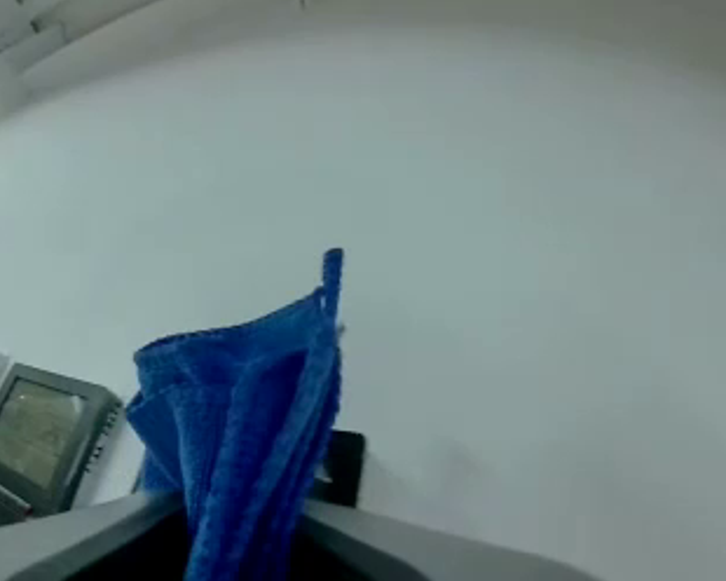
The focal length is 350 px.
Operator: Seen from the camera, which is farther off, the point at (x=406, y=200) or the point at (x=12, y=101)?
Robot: the point at (x=12, y=101)
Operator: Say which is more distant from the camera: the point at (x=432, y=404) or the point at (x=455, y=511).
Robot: the point at (x=432, y=404)
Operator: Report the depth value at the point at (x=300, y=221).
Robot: 19.3 centimeters
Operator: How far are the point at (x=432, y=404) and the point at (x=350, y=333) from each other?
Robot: 4.3 centimeters
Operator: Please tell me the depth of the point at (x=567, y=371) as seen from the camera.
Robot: 13.5 centimeters
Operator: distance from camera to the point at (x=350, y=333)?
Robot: 14.7 centimeters
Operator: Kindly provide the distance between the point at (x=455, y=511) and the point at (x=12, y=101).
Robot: 178.7 centimeters
